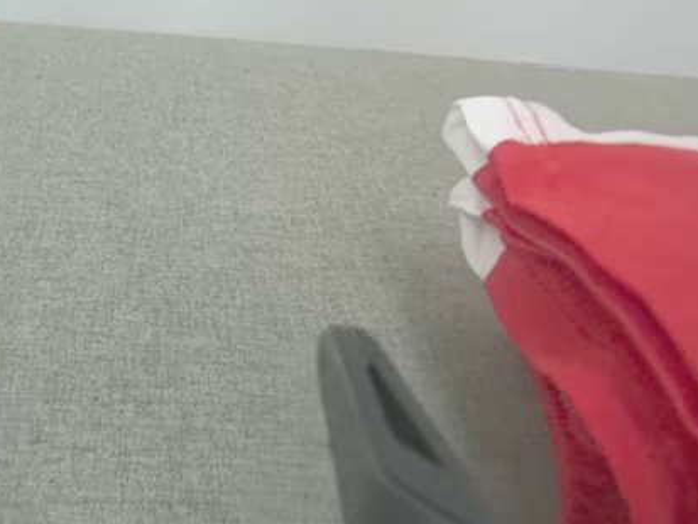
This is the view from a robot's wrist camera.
Going straight from the surface at (301,396) to the surface at (87,448) covers 0.056 metres.
Looking at the surface at (190,379) and the surface at (36,139), what sits nearer the lens is the surface at (190,379).
Between the surface at (328,262) and the surface at (54,124), the object deeper in the scene is the surface at (54,124).
For the surface at (301,396) versus the surface at (87,448), the deeper object is the surface at (301,396).
